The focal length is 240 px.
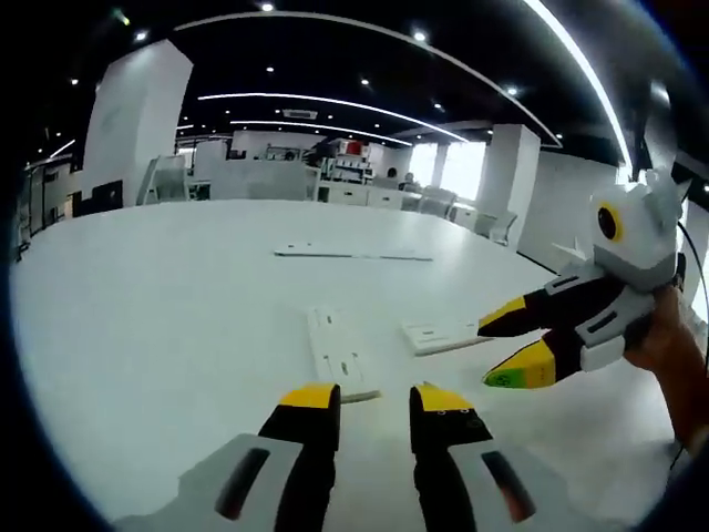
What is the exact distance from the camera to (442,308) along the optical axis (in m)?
0.278

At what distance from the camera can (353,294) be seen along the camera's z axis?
0.275 m

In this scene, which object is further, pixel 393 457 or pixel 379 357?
pixel 379 357

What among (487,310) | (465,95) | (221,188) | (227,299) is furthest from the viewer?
(465,95)

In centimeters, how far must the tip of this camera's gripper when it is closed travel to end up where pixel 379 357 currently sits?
6.4

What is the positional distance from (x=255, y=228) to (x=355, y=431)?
1.514 ft

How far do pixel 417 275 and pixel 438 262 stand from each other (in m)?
0.106

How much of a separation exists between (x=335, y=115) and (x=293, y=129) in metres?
1.146

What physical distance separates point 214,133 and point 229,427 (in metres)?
7.181

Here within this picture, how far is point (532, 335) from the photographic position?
244 mm

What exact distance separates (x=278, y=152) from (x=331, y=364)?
6297mm

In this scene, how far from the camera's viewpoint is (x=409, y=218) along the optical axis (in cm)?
88.5

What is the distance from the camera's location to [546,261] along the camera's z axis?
159.22 inches

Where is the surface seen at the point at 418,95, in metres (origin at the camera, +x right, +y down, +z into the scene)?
(0.888, -3.350, 3.409)

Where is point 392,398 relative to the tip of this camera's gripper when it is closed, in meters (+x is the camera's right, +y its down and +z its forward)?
(0.018, 0.036, 0.023)

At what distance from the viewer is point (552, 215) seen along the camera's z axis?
3.892 meters

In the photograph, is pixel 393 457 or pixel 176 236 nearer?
pixel 393 457

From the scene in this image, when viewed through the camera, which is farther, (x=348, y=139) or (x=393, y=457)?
(x=348, y=139)

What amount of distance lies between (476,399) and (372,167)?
227.46 inches

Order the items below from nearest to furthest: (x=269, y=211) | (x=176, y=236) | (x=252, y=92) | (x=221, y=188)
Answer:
(x=176, y=236), (x=269, y=211), (x=221, y=188), (x=252, y=92)

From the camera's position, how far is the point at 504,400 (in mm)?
148

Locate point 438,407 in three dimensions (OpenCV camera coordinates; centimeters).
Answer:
(2.7, 5.4, 8.2)

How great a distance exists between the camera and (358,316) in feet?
0.772

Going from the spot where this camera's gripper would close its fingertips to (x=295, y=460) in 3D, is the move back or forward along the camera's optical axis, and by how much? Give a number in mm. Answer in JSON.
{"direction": "back", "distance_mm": 77}

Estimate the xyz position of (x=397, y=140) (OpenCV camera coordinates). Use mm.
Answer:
(683, -3490, 5384)

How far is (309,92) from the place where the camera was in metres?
3.678

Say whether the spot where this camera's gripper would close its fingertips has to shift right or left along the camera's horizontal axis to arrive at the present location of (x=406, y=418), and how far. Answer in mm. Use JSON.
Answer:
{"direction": "right", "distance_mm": 26}
